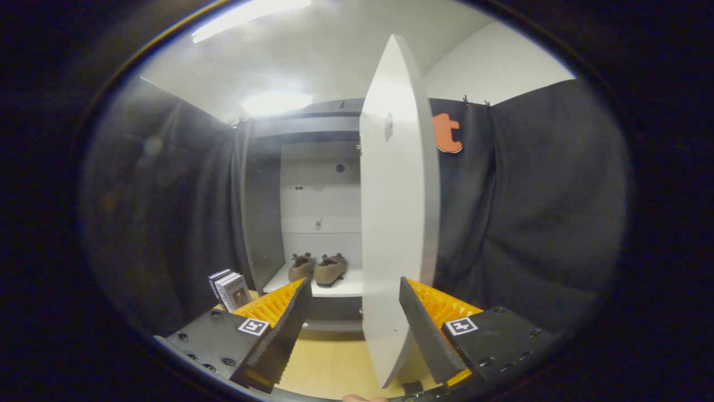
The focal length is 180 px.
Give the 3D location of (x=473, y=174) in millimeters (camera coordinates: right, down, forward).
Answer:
(627, -174, 852)

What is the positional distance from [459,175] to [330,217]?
0.73 meters

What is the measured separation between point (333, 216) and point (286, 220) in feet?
0.67

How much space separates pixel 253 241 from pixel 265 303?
0.47 metres

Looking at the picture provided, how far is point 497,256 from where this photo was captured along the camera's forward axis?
0.73 meters

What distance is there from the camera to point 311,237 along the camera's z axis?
74.8 cm

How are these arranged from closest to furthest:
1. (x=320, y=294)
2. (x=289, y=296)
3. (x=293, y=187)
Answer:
(x=289, y=296) → (x=320, y=294) → (x=293, y=187)

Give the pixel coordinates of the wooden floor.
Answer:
(329, 365)

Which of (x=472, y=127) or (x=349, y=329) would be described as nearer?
(x=349, y=329)

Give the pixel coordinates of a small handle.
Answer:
(388, 128)

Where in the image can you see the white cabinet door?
(397, 213)

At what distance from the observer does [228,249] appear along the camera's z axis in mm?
945

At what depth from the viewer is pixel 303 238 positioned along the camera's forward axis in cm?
74.6

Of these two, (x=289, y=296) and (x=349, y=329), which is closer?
(x=289, y=296)

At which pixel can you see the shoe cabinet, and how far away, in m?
[312,184], 0.750 m

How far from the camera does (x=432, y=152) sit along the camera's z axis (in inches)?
5.64

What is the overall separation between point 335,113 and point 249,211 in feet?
1.40

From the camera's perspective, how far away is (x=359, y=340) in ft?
1.77

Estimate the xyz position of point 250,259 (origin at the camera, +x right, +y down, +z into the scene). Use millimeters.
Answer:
(-317, 195, 457)

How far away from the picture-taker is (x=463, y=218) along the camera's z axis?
863 millimetres

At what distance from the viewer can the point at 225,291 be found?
55.0cm
